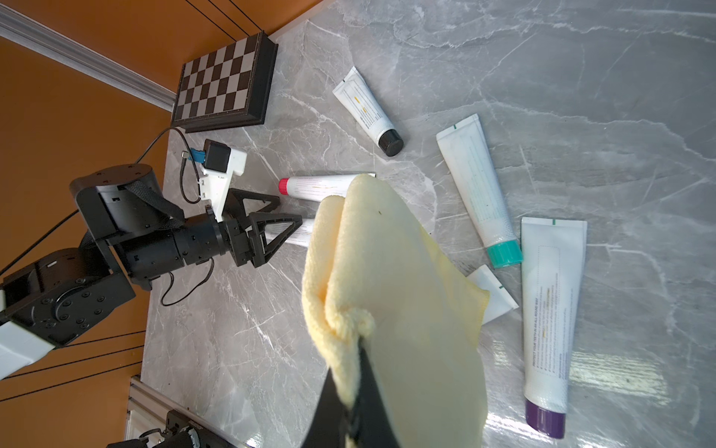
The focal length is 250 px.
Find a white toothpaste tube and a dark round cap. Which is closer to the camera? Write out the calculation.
White toothpaste tube: pixel (351, 92), depth ≈ 38.0 cm
Dark round cap: pixel (391, 143), depth ≈ 31.8 cm
Comparison: 31.8 < 38.0
Closer: dark round cap
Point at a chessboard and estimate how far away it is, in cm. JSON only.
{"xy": [225, 81], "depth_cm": 53.1}
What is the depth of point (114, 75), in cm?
65.5
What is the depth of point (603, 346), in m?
0.216
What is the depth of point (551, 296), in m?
0.227
